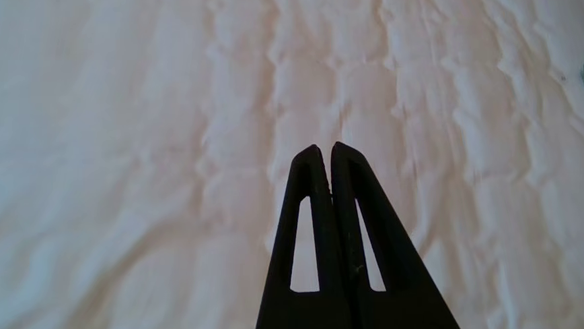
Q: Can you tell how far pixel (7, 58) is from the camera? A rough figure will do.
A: approximately 412 millimetres
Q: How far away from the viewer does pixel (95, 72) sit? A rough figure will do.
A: approximately 417 millimetres
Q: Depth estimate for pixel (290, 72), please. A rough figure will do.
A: approximately 446 millimetres
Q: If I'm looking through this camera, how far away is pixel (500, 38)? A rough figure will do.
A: approximately 495 millimetres
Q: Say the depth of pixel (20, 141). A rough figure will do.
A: approximately 373 millimetres
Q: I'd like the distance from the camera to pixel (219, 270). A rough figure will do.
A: approximately 341 millimetres
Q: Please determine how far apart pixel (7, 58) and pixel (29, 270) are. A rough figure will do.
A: approximately 216 millimetres
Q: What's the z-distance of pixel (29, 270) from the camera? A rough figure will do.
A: approximately 322 millimetres
